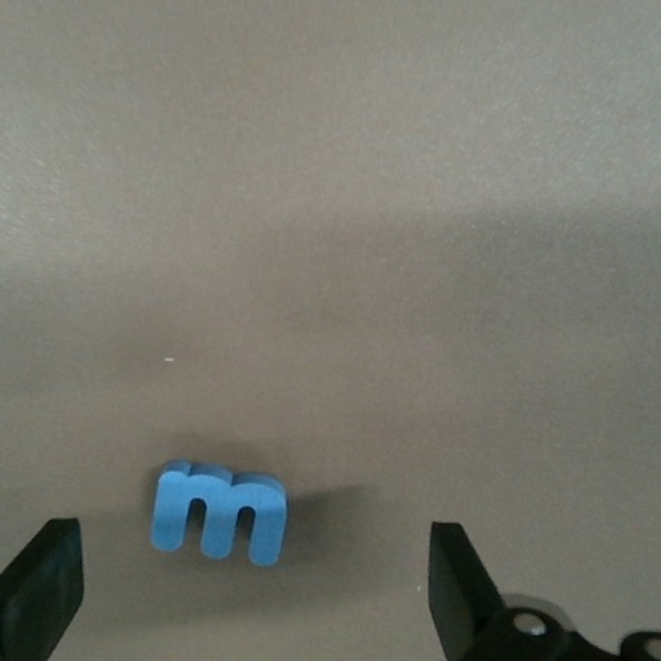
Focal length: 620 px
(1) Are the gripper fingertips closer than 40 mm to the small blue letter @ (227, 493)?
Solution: Yes.
